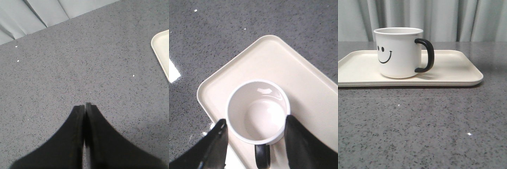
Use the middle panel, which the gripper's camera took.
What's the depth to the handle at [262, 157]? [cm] 25.4 cm
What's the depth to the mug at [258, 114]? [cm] 34.9 cm
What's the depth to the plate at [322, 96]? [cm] 34.1 cm
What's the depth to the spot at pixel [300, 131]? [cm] 9.2 cm
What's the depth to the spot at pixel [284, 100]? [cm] 28.1 cm
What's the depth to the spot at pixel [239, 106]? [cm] 31.0 cm
